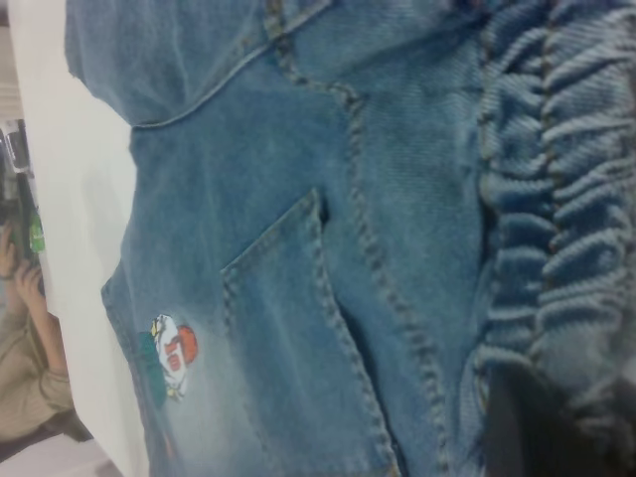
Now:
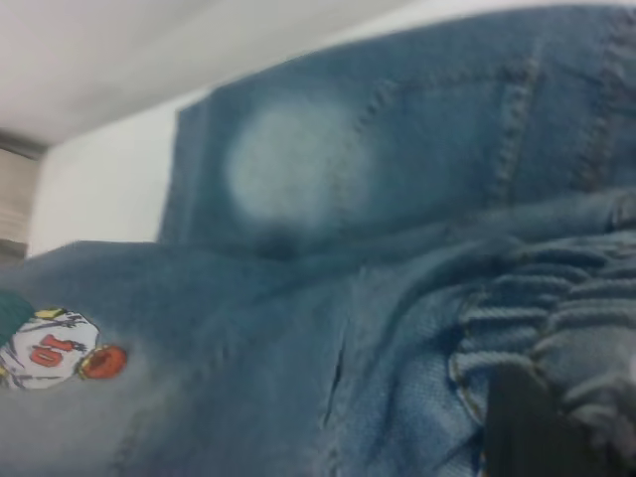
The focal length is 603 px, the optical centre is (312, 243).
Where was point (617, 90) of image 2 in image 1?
out of view
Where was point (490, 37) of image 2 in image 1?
out of view
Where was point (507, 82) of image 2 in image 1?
out of view
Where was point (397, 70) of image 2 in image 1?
out of view
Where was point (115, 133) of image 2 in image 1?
out of view
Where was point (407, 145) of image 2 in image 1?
out of view
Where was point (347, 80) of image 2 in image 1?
out of view
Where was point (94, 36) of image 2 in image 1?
out of view
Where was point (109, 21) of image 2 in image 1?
out of view
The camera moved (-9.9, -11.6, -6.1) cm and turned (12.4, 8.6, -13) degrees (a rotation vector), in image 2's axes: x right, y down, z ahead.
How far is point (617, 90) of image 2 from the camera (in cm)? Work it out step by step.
Same point in image 1: out of view, so can't triangulate
Depth by eye ≈ 29.4 cm
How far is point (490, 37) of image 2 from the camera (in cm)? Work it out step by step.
Same point in image 1: out of view, so can't triangulate
Depth by eye ≈ 35.8 cm
